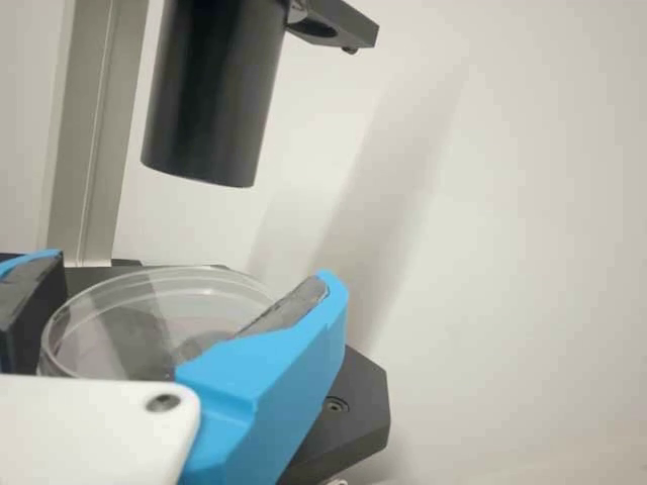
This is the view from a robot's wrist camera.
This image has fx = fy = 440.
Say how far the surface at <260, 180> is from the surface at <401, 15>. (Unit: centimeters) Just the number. 20.0
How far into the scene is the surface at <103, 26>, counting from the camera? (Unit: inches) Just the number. 10.1
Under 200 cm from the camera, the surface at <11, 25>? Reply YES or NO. YES
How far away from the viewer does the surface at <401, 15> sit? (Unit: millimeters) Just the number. 339
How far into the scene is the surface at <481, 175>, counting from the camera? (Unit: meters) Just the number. 0.319
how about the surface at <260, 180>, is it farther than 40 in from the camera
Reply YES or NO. NO
